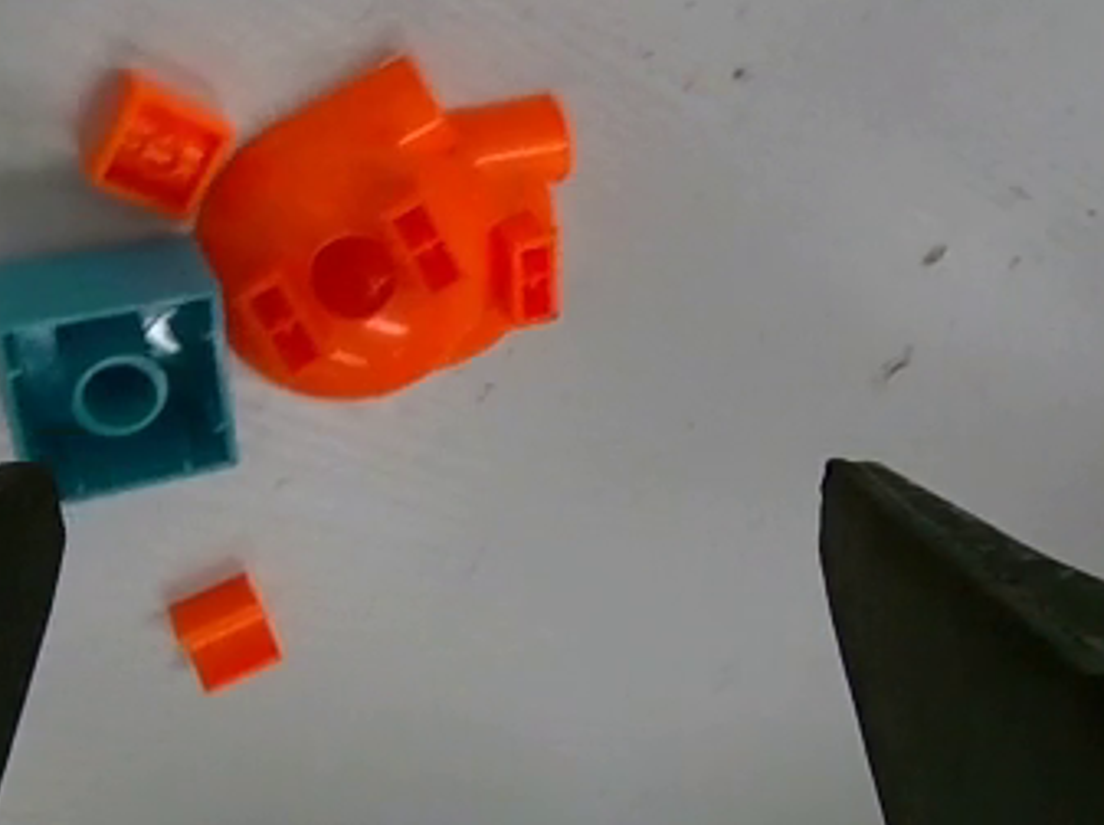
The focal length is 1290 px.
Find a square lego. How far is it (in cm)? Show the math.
Pixel: (103, 332)
Edges: (91, 250), (138, 485)
Size in the image = √((138 - 91)² + (485 - 250)²) = 240 px
True size ≈ 3.5 cm
Depth = focal length × true size / size in the image = 1290 × 3.5 / 240 = 18.8 cm
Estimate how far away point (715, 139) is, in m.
0.231
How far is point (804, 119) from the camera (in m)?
0.237
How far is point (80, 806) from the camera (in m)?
0.248
